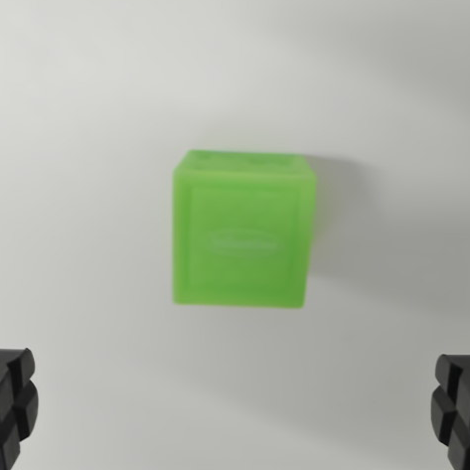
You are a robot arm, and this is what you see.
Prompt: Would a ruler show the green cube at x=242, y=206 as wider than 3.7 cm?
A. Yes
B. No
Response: A

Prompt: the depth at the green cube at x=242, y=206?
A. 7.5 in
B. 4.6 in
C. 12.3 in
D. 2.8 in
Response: A

